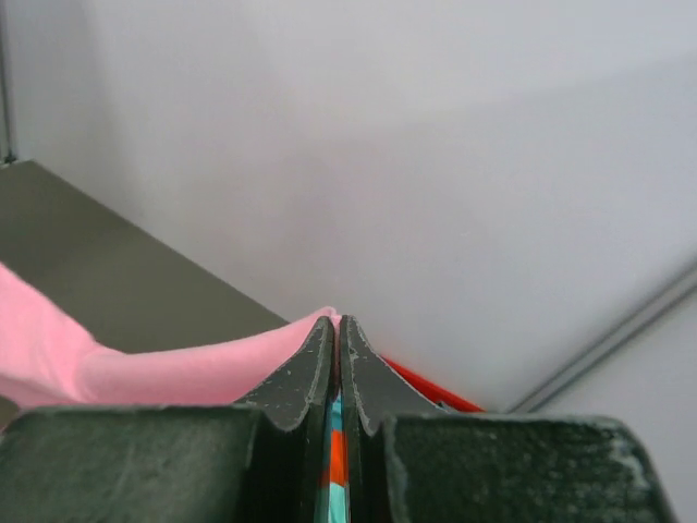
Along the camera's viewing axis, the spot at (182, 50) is 68.8cm out.
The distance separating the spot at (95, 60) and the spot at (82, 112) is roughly 11.9cm.
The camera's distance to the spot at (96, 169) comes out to 88.8cm.
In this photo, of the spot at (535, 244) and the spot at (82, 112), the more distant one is the spot at (82, 112).
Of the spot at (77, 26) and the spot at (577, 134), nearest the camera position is the spot at (577, 134).
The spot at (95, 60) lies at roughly 75.6cm from the camera.
